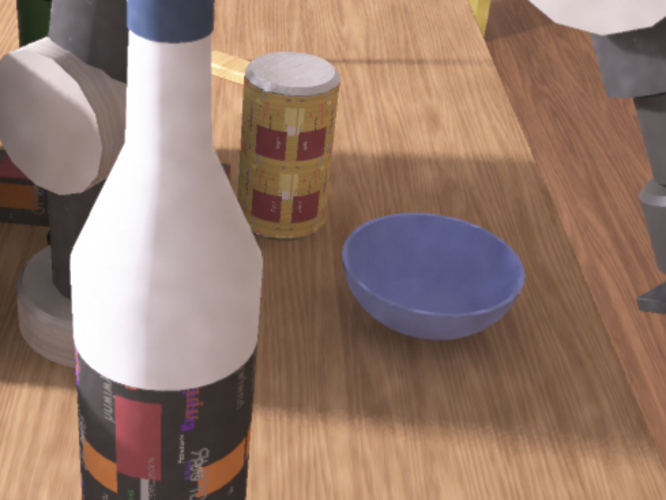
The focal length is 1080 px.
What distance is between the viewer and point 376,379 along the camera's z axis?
668 millimetres

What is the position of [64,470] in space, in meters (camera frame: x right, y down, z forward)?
(-0.145, 0.119, 0.579)

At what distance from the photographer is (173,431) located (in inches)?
16.93

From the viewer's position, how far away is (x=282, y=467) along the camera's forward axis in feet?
1.960

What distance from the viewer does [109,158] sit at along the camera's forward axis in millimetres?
566

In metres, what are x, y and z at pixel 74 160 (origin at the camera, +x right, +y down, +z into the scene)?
(-0.137, -0.048, 0.569)

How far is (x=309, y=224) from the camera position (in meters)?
0.783

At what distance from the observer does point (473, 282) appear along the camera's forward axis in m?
0.746

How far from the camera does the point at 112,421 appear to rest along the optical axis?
0.432 m

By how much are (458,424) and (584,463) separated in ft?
0.243

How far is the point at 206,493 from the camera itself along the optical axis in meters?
0.457

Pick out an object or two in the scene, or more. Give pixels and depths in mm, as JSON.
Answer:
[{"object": "bowl", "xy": [432, 274], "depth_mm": 757}, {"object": "can", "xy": [286, 143], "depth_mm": 738}]
